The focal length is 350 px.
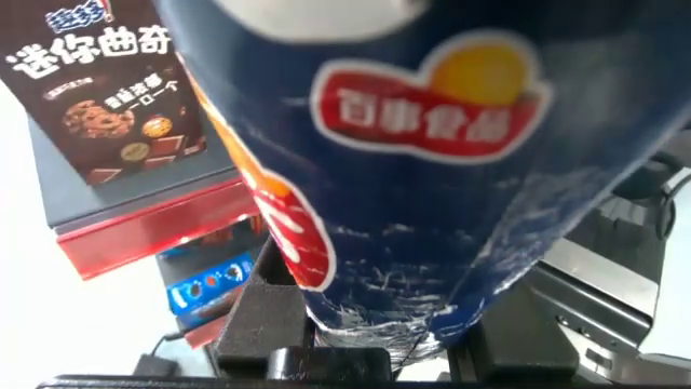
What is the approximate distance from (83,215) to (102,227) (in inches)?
0.58

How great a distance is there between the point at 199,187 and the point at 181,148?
0.03 meters

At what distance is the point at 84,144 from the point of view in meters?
0.21

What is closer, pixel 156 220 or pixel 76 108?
pixel 76 108

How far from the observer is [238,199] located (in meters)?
0.28

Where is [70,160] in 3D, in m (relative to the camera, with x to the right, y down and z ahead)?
(-0.168, -0.025, 0.215)

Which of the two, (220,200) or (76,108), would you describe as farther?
(220,200)

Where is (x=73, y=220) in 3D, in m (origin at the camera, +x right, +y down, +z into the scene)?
(-0.179, 0.014, 0.232)

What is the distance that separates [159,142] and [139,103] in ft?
0.13

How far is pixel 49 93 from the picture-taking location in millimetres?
175

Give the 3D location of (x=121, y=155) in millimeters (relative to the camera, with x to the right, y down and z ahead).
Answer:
(-144, -29, 228)

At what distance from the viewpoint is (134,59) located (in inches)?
7.41

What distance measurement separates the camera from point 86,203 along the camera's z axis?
23.9 cm

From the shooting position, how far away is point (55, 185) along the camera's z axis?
24.0 centimetres

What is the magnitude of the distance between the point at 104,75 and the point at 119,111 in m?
0.03

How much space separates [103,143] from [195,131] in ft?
0.19

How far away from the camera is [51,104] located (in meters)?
0.18

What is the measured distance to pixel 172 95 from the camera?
0.708ft

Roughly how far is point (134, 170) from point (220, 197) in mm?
60

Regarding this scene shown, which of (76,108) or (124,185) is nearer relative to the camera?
(76,108)

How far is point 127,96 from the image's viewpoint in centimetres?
19.7
